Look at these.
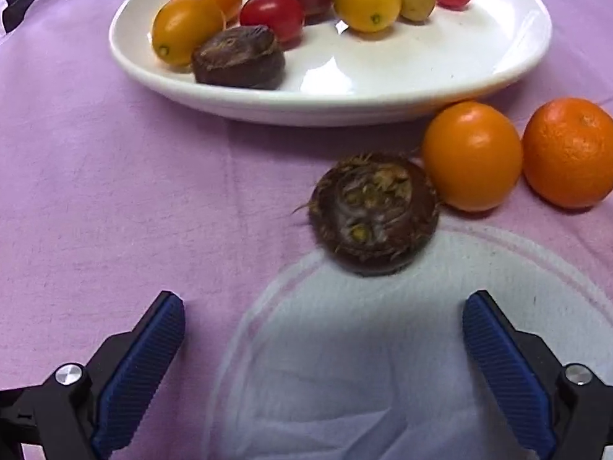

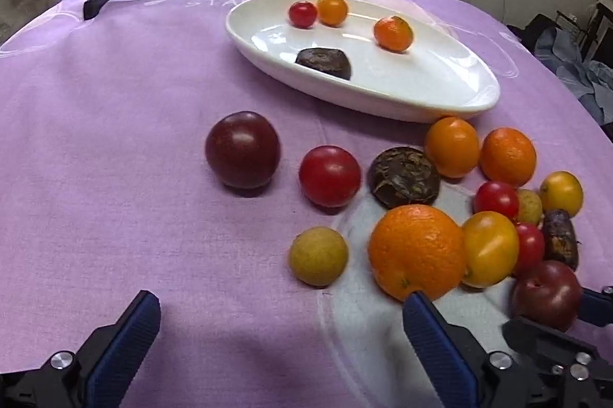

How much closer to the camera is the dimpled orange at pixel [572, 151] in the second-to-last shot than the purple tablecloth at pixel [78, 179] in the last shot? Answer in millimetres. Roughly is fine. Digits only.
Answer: 43
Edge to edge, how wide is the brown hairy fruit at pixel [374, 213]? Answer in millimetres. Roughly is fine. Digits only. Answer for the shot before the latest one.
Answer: 41
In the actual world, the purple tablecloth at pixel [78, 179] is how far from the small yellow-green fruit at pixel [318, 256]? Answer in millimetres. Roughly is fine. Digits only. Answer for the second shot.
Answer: 143
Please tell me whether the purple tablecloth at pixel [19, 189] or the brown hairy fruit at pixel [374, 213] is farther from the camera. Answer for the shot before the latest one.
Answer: purple tablecloth
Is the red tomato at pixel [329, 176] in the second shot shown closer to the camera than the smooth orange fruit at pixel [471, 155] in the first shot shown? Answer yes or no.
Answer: no
